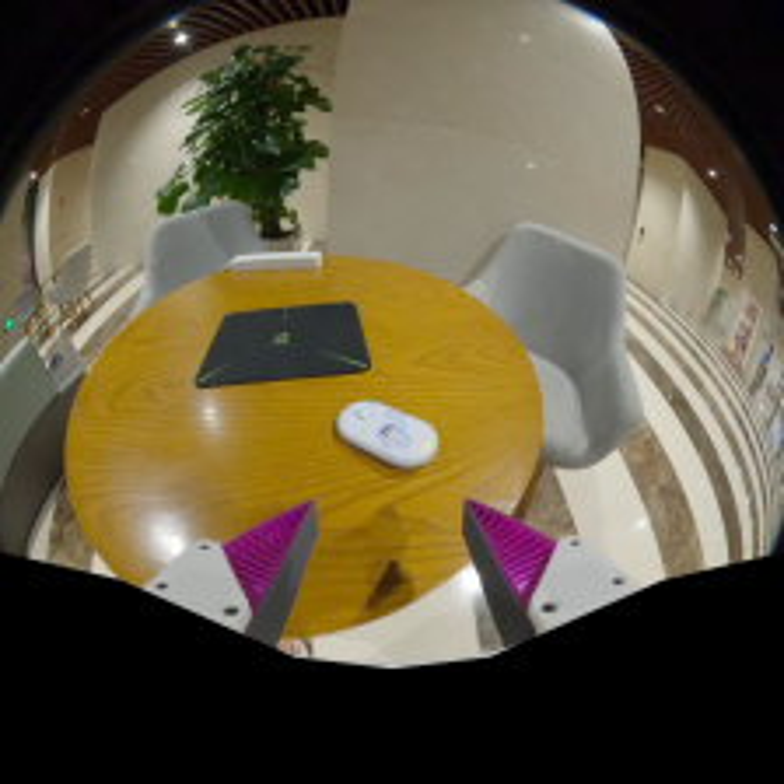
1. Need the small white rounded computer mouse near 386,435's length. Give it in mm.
107
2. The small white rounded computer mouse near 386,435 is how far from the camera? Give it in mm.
305
